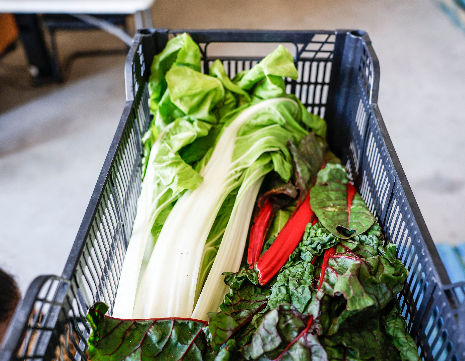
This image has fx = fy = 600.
* **the green chard leaf seen at [237, 308] depth (inches):** 24.2
* **the white chard stalk seen at [193, 233] distance from viewpoint (inches):** 26.7
* **pixel [261, 121] depth (inches):** 30.9
* **pixel [159, 271] range from camera (inches):** 25.6
* **dist the green chard leaf seen at [237, 308] to the white chard stalk seen at [193, 233] (inches):** 4.2
* **direct distance pixel [229, 115]–pixel [170, 45] (inches):** 4.8
